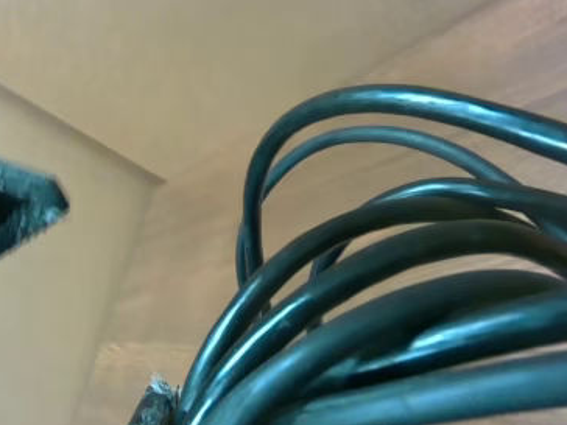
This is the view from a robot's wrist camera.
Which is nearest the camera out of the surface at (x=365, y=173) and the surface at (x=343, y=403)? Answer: The surface at (x=343, y=403).
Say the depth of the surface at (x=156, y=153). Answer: 1.022 m.
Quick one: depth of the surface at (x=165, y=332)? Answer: 0.803 m.
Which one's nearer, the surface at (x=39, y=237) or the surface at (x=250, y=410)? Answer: The surface at (x=250, y=410).
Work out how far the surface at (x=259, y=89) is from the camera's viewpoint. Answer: 0.787 m.
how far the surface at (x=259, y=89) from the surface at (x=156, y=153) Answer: 0.331 m.
